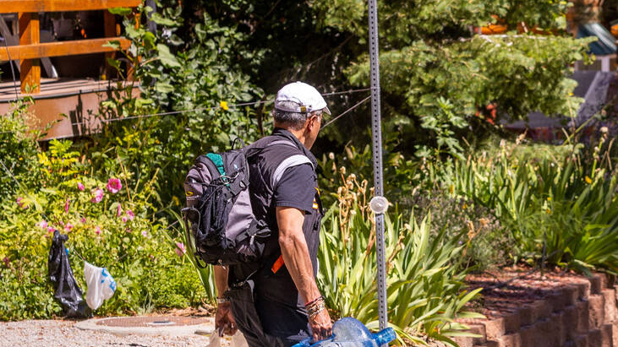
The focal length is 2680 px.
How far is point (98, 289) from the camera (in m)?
17.344
